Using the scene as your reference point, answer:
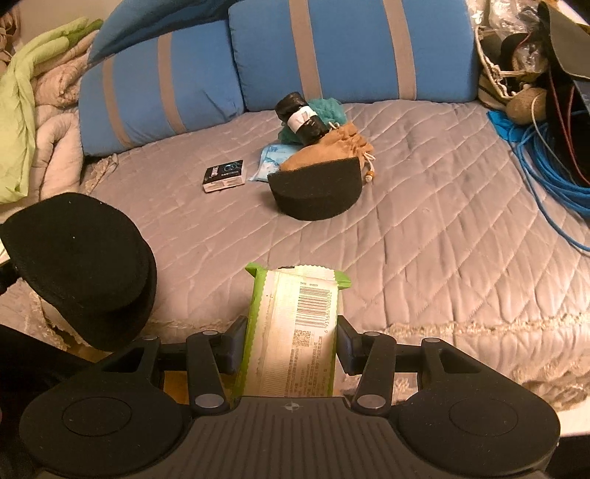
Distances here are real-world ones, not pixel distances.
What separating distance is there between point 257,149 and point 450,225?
38.2cm

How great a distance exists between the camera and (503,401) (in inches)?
1.93

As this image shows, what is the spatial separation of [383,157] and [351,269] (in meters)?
0.21

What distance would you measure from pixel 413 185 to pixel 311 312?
0.28 metres

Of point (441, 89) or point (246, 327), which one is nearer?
point (246, 327)

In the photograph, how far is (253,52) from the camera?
509mm

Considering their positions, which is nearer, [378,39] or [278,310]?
[278,310]

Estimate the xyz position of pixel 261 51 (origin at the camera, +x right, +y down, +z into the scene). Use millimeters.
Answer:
(-70, -465, 502)

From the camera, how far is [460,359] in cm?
7.8

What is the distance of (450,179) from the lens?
1.074 feet

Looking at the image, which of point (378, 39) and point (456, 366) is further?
point (378, 39)

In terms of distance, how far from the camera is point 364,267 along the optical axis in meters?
0.28

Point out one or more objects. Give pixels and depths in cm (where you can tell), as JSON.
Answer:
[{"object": "small dark box", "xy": [224, 176], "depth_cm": 42.5}, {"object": "pale blue packet", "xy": [267, 164], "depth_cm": 42.5}, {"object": "teal cloth", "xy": [328, 109], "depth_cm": 38.2}, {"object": "green-edged packet", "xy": [295, 332], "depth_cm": 12.9}, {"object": "blue cable", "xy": [546, 166]}, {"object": "black roll", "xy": [302, 118], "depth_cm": 35.7}]

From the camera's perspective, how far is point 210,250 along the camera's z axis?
353mm

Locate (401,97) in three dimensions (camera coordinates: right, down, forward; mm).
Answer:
(239, -344, 496)

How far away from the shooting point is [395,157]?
381 mm

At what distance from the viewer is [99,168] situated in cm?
68.2

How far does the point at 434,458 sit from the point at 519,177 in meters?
0.45
